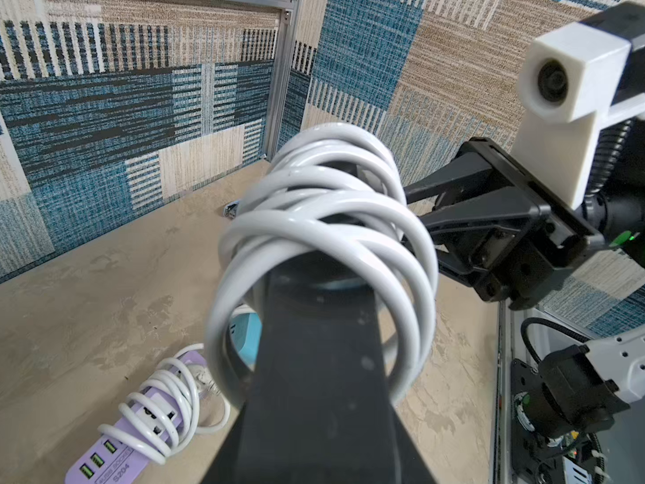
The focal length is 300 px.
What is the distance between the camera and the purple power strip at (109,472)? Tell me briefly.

The purple power strip at (109,472) sits about 26.6 cm away.

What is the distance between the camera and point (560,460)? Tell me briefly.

Point (560,460) sits about 46.0 cm away.

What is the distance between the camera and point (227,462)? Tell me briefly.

Point (227,462) sits about 7.2 cm away.

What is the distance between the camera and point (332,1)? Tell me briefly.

Point (332,1) sits about 63.4 cm away.

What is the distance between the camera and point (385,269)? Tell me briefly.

Point (385,269) sits about 9.0 cm away.

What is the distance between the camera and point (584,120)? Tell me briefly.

Point (584,120) sits about 14.9 cm away.

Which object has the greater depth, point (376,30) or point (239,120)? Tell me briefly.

Point (239,120) is more distant.

